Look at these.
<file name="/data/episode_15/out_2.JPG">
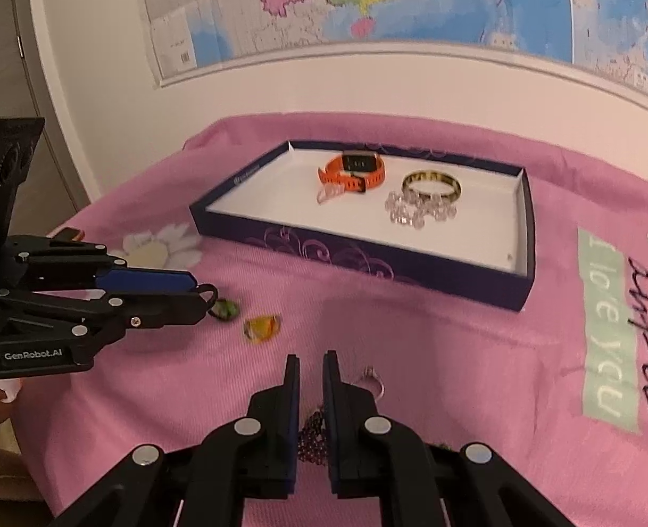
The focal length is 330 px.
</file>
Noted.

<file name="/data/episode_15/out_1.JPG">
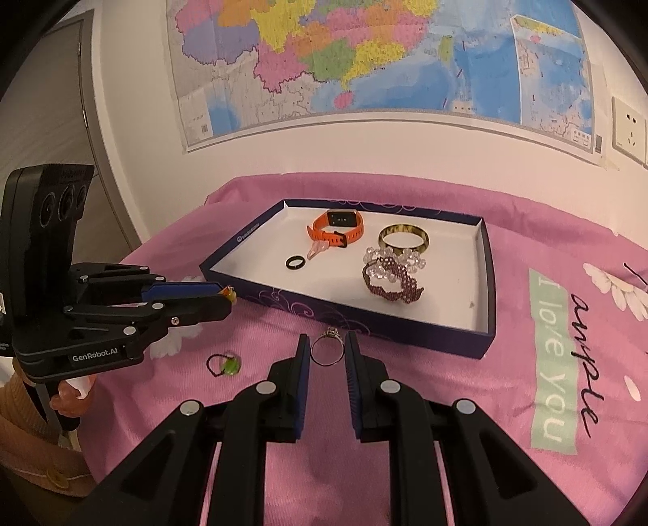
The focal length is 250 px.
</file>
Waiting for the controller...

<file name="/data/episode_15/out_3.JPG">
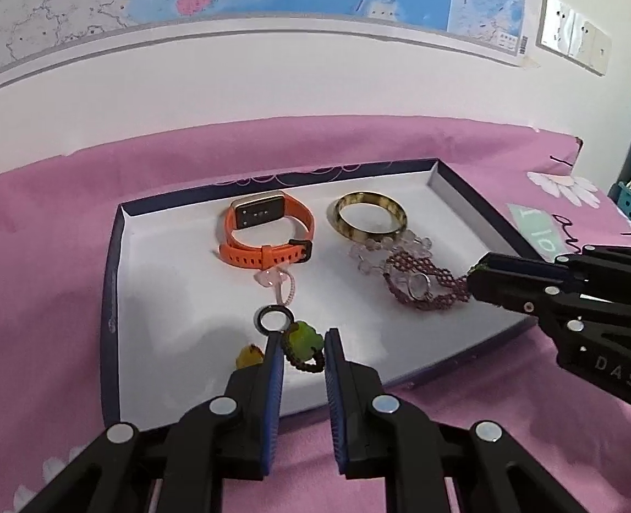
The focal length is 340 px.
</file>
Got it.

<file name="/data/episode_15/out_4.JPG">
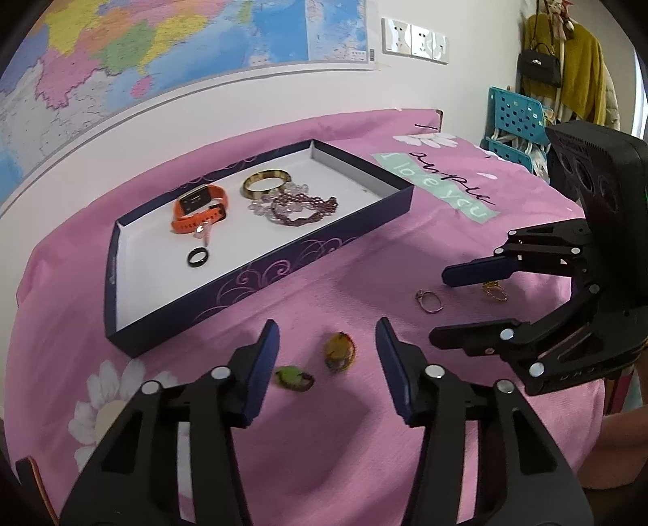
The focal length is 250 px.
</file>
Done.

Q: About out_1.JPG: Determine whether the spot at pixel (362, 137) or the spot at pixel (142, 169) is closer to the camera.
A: The spot at pixel (362, 137).
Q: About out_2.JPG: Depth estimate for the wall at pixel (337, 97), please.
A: 45.7 centimetres.
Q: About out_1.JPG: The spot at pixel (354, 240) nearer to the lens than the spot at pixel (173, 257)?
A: Yes.
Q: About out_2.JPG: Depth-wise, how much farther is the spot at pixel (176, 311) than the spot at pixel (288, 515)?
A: 3.9 centimetres.
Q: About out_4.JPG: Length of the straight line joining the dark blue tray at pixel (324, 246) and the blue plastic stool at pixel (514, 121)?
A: 95.5 centimetres.
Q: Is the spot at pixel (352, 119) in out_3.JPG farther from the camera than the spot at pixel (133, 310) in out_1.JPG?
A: Yes.
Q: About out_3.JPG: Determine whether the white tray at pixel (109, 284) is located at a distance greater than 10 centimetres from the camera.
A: Yes.
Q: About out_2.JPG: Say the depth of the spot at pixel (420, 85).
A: 38.4 centimetres.
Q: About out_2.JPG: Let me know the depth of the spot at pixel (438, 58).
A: 34.5 centimetres.
